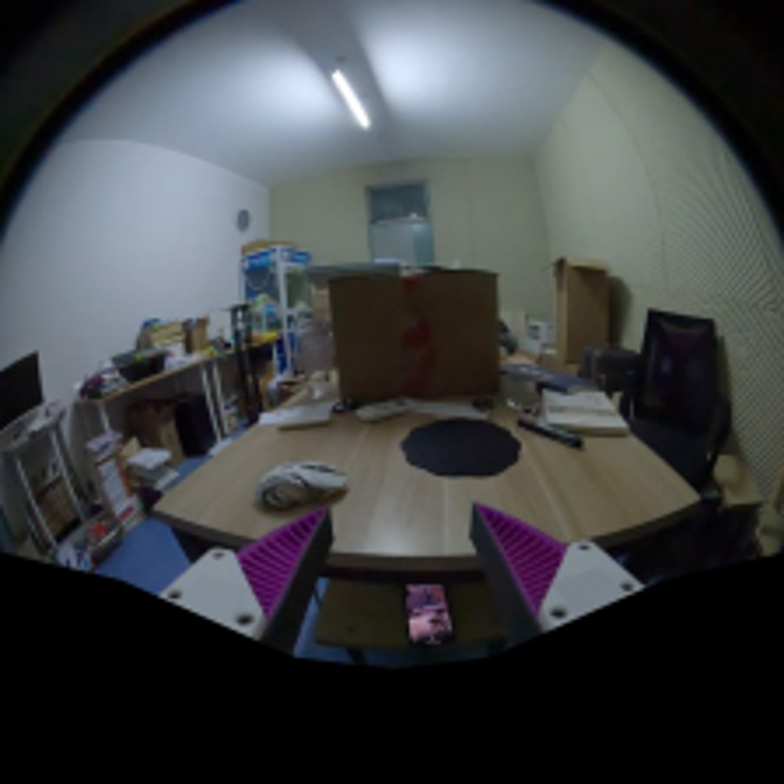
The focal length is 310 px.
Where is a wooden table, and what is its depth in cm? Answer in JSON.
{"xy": [386, 526], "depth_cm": 32.0}
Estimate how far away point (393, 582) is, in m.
0.29
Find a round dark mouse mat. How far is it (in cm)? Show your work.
Location: (460, 446)
Edge pixels: (404, 448), (519, 448)
Span in the image = 519 − 404 = 115 px
True span ≈ 19.4 cm
Depth = focal length × true span ÷ span in the image = 310 × 19.4 ÷ 115 = 52.3 cm
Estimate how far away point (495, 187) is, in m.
3.31
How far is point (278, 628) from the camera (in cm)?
6.3
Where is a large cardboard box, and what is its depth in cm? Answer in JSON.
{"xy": [414, 334], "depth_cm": 72.6}
